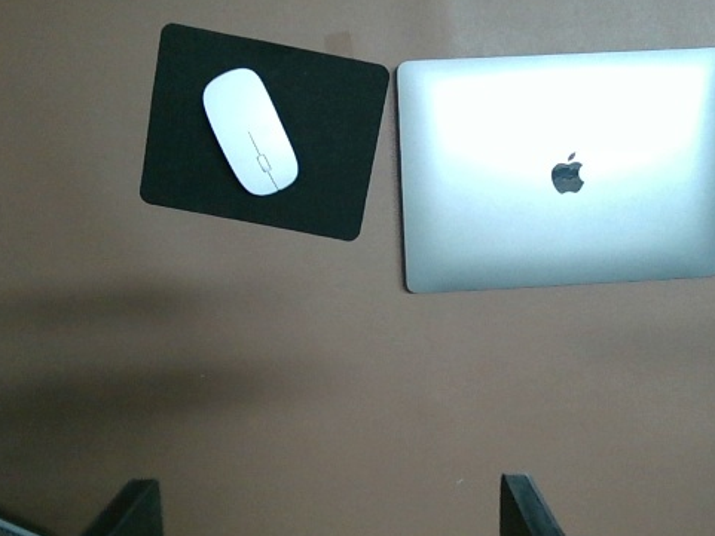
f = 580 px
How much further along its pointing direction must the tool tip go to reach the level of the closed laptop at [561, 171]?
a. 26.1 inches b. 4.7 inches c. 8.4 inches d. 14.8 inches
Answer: d.
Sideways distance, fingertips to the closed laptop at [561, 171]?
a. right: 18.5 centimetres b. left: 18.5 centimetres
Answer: a.
